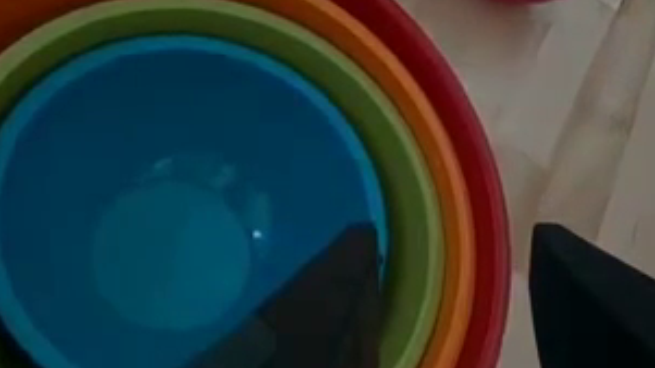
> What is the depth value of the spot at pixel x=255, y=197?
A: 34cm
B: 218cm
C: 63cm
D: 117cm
A
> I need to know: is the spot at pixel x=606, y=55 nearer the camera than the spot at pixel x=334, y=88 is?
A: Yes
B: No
B
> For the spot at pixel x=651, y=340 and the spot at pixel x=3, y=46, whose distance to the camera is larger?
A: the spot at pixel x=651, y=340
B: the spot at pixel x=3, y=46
B
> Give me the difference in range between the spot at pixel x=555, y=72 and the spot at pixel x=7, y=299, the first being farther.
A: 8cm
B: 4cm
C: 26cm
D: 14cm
C
